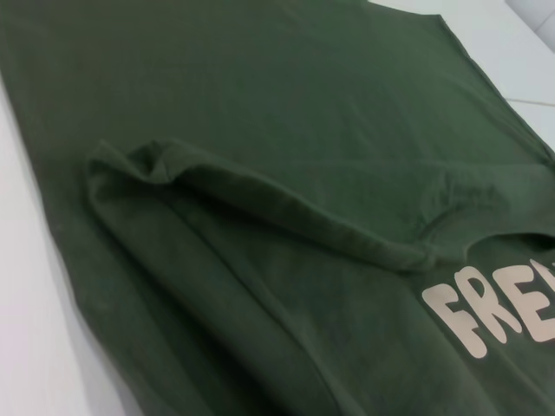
how far between the spot at <413, 304> and the folded layers near <261, 130> 138 mm
Depth estimate for the folded layers near <261, 130>, please. 331 mm
Which is nearer to us in this shot, the spot at <442, 215> or the spot at <463, 316>? The spot at <463, 316>
If I'm looking through this camera, how far away is the spot at <297, 313>? 251 mm
Say whether the spot at <413, 304> is located less than 500 mm from the camera that shot this. Reply YES or NO. YES
